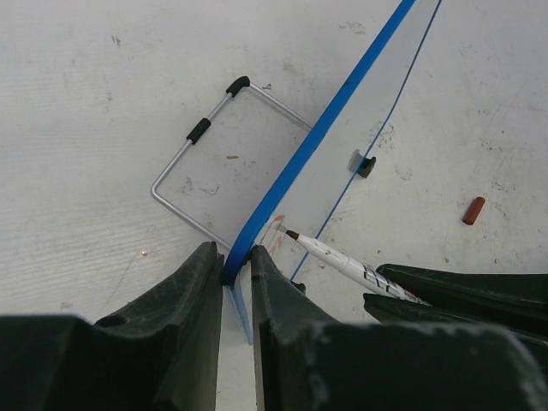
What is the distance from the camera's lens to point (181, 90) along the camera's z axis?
355 mm

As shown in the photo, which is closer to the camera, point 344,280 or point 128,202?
point 128,202

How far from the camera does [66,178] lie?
11.68 inches

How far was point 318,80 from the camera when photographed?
425 millimetres

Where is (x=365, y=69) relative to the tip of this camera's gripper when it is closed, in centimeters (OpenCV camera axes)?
(5.7, -8.0, 2.1)

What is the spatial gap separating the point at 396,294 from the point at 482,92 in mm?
452

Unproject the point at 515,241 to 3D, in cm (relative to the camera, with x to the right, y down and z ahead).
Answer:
(30.7, 4.7, 49.1)

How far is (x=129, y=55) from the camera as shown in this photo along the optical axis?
1.125 ft

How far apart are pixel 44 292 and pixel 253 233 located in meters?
0.228

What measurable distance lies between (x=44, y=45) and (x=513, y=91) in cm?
60.3

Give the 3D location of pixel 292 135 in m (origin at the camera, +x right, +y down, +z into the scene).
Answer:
(0.019, -0.073, 0.394)

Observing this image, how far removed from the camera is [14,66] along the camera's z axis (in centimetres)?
30.0

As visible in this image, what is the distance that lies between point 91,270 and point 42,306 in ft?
0.143

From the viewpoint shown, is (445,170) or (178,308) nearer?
(178,308)

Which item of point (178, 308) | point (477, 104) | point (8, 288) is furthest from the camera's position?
point (477, 104)

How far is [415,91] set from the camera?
0.482 m

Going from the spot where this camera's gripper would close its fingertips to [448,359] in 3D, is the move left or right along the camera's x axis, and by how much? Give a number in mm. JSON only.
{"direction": "right", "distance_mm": 31}

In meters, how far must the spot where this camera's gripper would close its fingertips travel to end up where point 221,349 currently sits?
0.200

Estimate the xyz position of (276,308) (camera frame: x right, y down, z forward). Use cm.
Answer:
(0.1, 2.3, 8.2)

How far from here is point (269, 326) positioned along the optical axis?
70 mm

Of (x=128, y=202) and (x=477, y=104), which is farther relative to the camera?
(x=477, y=104)

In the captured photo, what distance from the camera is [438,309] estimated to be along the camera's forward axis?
189mm

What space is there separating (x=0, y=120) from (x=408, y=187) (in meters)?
0.412

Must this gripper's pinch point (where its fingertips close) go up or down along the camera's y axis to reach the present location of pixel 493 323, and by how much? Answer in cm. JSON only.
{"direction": "down", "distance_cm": 3.9}

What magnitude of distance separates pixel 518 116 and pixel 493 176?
0.120 metres

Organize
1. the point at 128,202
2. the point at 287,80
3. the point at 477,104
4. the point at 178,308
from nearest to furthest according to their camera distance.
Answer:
the point at 178,308
the point at 128,202
the point at 287,80
the point at 477,104

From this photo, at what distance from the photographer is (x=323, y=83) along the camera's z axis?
0.426 m
